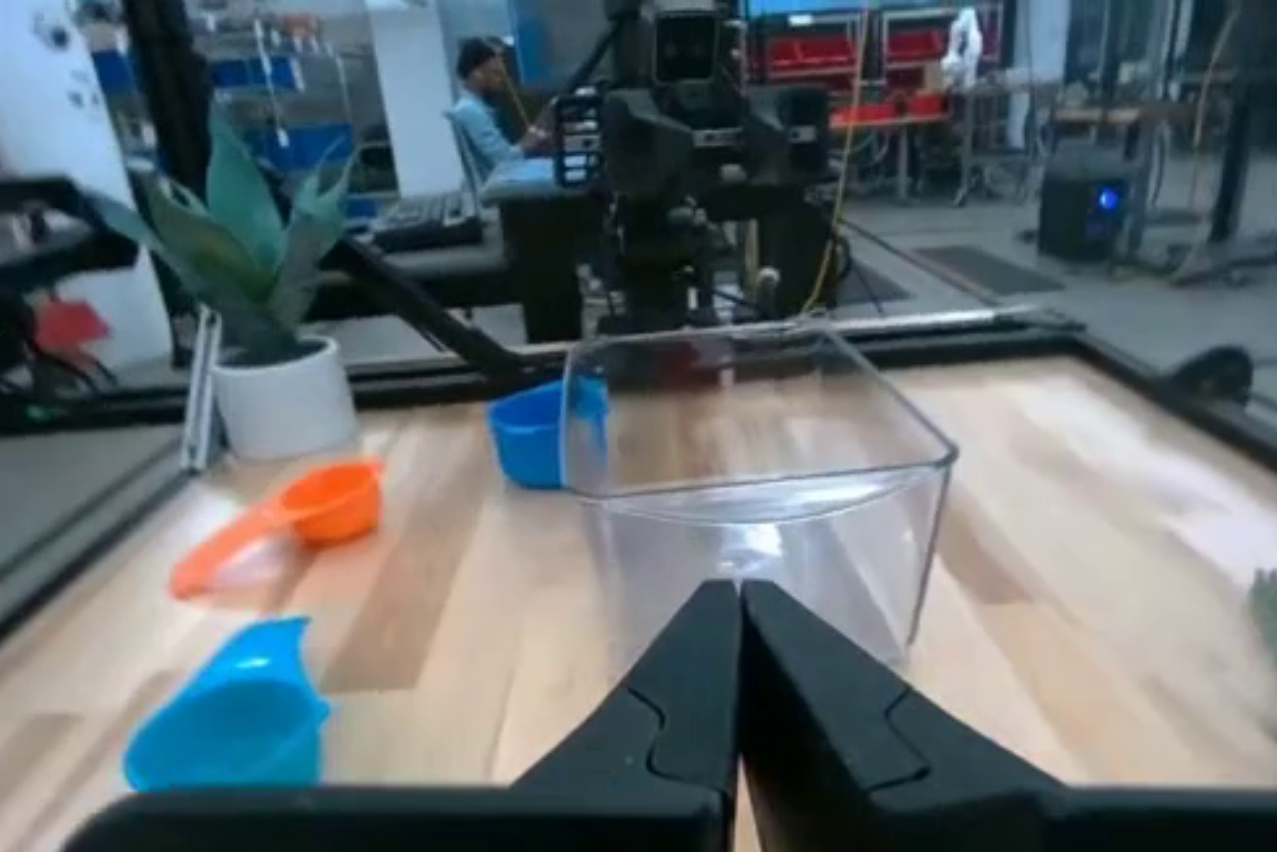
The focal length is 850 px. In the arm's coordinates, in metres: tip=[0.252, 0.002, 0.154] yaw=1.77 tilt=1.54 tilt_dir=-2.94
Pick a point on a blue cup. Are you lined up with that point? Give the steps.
Blue cup: at (235, 730)
Where the gripper would land, going straight down: below the image
Gap right in the image ≈ -0.193 m
Gap up in the image ≈ 0.178 m
Image right, in the arm's axes = (cos(yaw), sin(yaw)) = (cos(1.77), sin(1.77)) = (-0.198, 0.980)
Image up, in the arm's axes = (-sin(yaw), cos(yaw)) = (-0.980, -0.198)
Move = gap right × image right + gap up × image up = -0.193 × (-0.198, 0.980) + 0.178 × (-0.980, -0.198) = (-0.136, -0.224) m
Target = tip + move = (0.252, 0.002) + (-0.136, -0.224) = (0.116, -0.222) m
Distance to move = √((-0.136)² + (-0.224)²) = 0.262 m
Lined up (within 0.02 m)? 0.262 ≥ 0.02, so no
